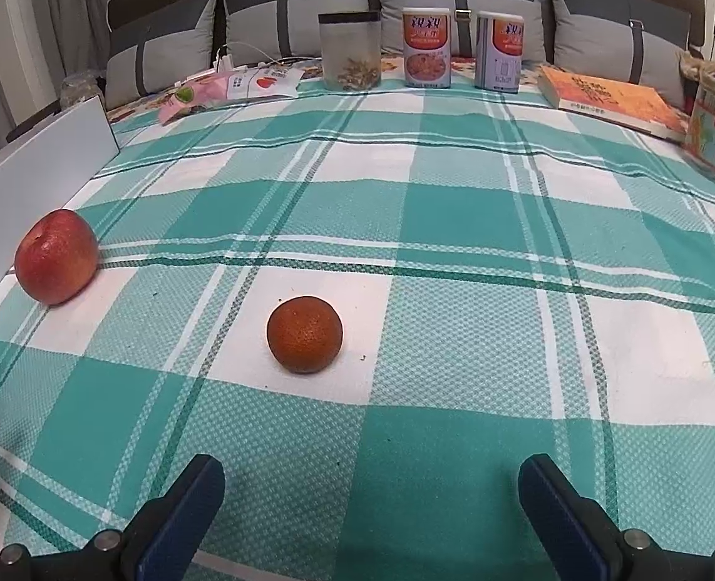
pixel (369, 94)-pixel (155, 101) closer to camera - Pixel (369, 94).
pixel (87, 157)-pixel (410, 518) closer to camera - Pixel (410, 518).
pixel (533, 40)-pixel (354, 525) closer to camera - Pixel (354, 525).
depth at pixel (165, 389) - 6.2 in.
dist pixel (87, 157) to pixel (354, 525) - 20.5 in.
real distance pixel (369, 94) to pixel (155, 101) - 40.8 in.
